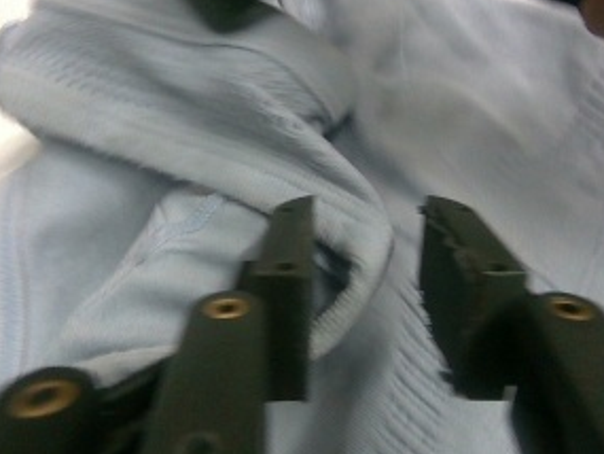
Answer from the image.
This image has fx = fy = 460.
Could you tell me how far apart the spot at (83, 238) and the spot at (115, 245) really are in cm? 1.1
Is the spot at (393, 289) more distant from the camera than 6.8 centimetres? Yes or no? yes
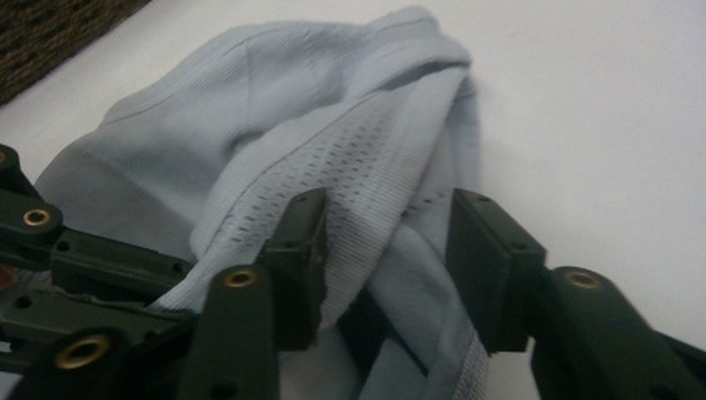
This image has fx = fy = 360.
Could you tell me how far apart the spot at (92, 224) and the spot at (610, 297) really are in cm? 16.5
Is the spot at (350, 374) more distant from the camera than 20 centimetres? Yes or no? no
